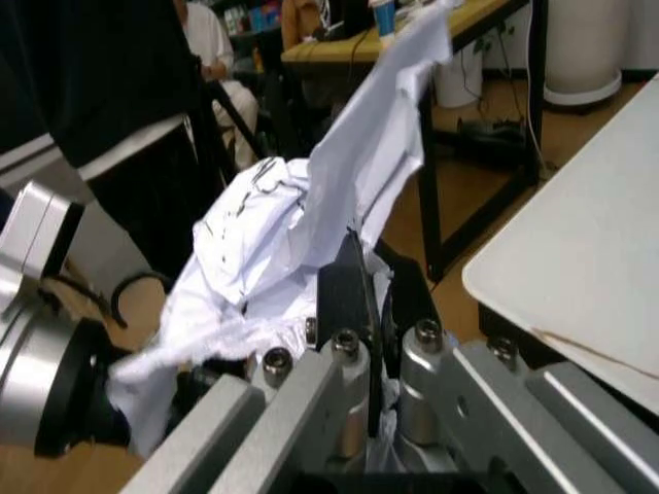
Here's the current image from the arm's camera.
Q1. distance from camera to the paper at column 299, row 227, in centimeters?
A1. 16 cm

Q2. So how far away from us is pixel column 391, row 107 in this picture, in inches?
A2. 5 in

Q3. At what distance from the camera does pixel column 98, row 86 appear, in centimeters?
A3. 67 cm

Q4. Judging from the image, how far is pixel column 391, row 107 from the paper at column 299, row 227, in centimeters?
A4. 6 cm

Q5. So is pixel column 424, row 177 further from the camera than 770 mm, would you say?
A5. yes

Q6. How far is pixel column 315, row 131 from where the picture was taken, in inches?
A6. 81 in

